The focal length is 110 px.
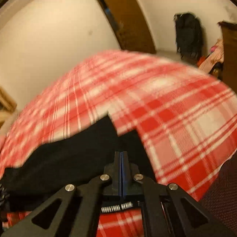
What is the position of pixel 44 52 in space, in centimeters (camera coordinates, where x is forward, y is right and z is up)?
(158.1, -147.9, 134.5)

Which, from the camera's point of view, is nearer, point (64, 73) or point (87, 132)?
point (87, 132)

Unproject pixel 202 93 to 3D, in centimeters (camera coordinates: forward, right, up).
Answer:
(20.7, 19.8, 6.4)

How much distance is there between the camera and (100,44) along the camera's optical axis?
195.2cm

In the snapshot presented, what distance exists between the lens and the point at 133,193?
2.42 inches

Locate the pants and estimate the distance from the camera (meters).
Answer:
[74,160], 0.212 meters

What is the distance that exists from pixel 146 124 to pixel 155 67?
27.6cm

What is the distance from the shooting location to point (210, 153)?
13.6 cm

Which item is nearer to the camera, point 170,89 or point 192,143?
point 192,143

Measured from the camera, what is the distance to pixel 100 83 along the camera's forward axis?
45.8 centimetres

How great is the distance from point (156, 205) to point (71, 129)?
30.0cm

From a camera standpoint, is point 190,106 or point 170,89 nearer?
point 190,106

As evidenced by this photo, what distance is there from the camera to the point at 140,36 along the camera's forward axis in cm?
186.6

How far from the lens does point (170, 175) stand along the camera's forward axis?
143 mm

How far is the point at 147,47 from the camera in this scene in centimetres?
209.6

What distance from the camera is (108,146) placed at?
0.690ft

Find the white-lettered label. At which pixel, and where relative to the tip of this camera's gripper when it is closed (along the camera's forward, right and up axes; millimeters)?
(116, 207), offset (8, -5, -94)

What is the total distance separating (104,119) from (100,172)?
0.13 metres

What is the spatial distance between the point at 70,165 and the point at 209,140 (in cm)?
28.0
